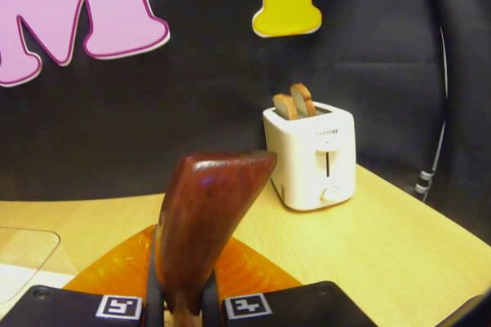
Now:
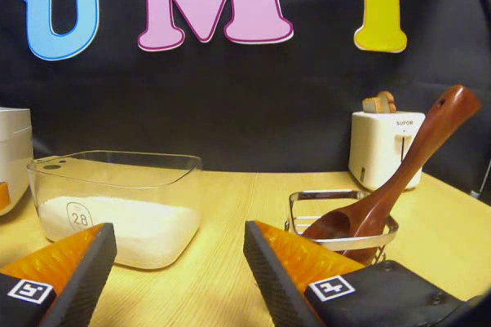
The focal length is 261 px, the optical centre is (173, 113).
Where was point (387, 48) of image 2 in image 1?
[296, 30]
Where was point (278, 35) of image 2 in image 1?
[151, 40]
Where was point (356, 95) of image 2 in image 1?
[264, 92]
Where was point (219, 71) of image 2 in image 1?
[94, 94]
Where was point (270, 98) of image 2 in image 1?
[158, 114]
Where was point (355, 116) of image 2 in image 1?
[266, 118]
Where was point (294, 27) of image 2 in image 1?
[170, 26]
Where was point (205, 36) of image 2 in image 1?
[63, 57]
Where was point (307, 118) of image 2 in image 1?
[207, 129]
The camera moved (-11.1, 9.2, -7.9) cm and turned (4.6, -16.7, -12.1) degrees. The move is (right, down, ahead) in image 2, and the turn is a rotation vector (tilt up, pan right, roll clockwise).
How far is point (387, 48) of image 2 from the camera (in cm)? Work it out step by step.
Same point in image 1: (296, 30)
Lens distortion: too large to triangulate
Depth ≈ 44.4 cm
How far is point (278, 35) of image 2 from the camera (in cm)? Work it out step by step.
Same point in image 1: (151, 40)
Lens distortion: too large to triangulate
Depth ≈ 51.8 cm
